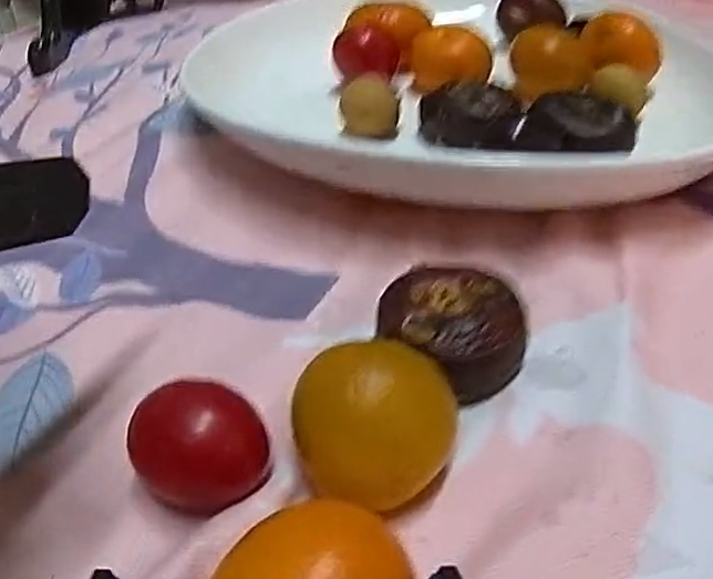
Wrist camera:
sensor-to-pixel 658,475 distance ... 147 mm
depth at pixel 626,167 ... 191 mm
pixel 655,288/pixel 639,39 closer to camera ... pixel 655,288
Euclidean pixel 639,39–pixel 266,329 ... 225 mm
